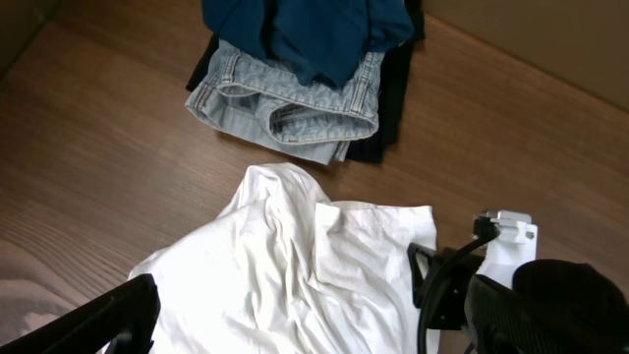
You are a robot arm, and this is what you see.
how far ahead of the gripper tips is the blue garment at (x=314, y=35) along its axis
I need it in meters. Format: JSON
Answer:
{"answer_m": 0.310}
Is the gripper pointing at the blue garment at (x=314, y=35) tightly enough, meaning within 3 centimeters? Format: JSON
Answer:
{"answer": false}
